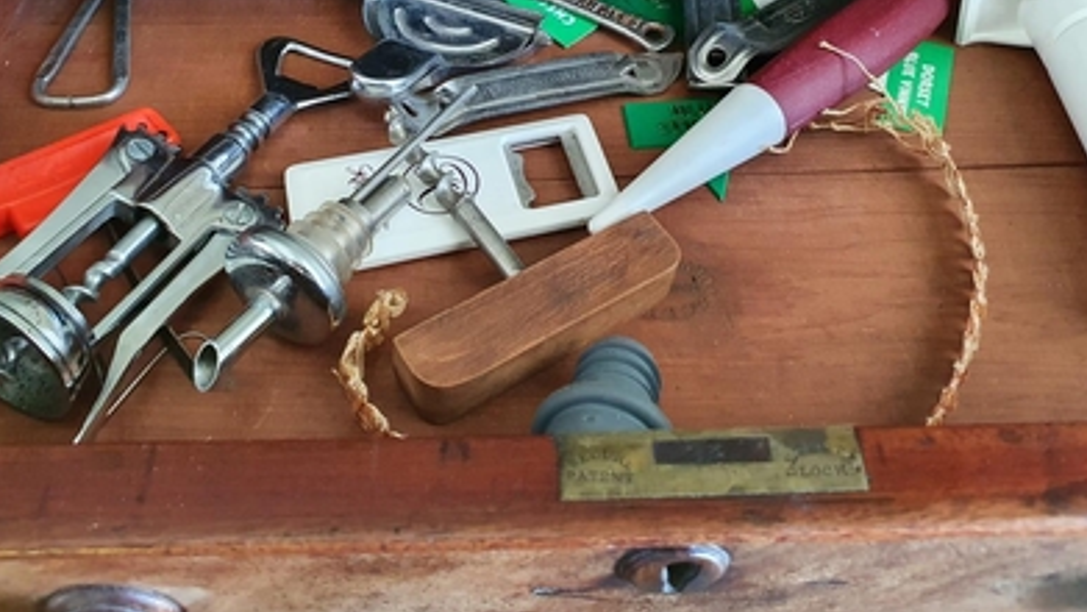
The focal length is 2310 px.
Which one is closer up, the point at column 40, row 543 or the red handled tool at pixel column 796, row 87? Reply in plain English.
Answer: Of the point at column 40, row 543 and the red handled tool at pixel column 796, row 87, nearest the camera position is the point at column 40, row 543.
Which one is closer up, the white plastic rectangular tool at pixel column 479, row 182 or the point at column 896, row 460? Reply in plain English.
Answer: Of the white plastic rectangular tool at pixel column 479, row 182 and the point at column 896, row 460, nearest the camera position is the point at column 896, row 460.
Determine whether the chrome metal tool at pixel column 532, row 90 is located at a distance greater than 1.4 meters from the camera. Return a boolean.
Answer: false
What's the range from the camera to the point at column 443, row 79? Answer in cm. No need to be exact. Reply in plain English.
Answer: In camera coordinates, the point at column 443, row 79 has a depth of 89 centimeters.
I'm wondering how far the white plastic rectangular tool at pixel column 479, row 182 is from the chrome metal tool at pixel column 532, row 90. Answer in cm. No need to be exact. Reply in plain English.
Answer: The straight-line distance between the chrome metal tool at pixel column 532, row 90 and the white plastic rectangular tool at pixel column 479, row 182 is 5 centimeters.
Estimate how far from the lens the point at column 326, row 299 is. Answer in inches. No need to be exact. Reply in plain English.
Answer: Measured from the camera, the point at column 326, row 299 is 31 inches away.
